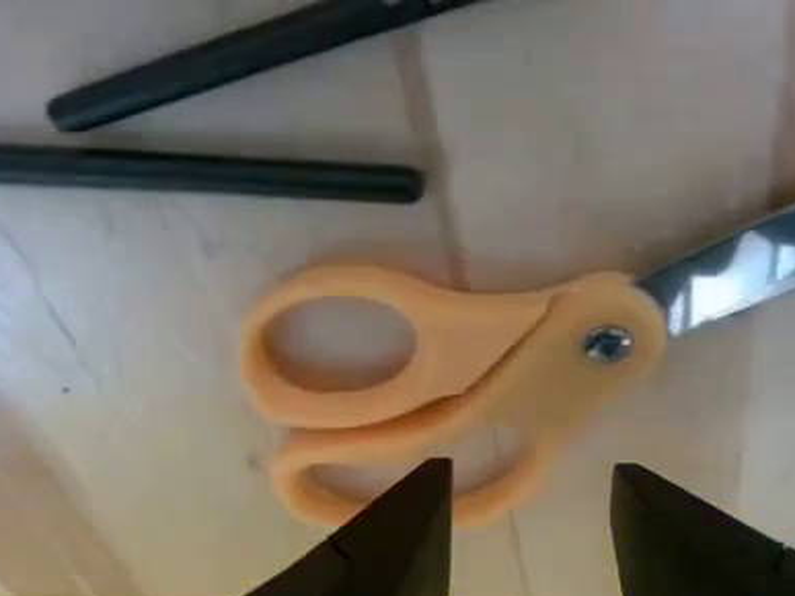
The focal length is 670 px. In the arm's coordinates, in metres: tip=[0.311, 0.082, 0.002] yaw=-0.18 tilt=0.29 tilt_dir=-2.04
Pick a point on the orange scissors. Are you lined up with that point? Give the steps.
Orange scissors: pixel (491, 381)
Spot straight below the gripper: (537, 443)
Gap right in the image ≈ -0.009 m
Gap up in the image ≈ 0.015 m
Image right, in the arm's axes = (cos(yaw), sin(yaw)) = (cos(-0.18), sin(-0.18)) = (0.984, -0.179)
Image up, in the arm's axes = (-sin(yaw), cos(yaw)) = (0.179, 0.984)
Move = gap right * image right + gap up * image up = -0.009 * (0.984, -0.179) + 0.015 * (0.179, 0.984) = (-0.006, 0.016) m
Target = tip + move = (0.311, 0.082) + (-0.006, 0.016) = (0.305, 0.098) m
Length of the move = sqrt((-0.006)^2 + 0.016^2) = 0.017 m
Lined up (within 0.02 m)? 0.017 < 0.02, so yes
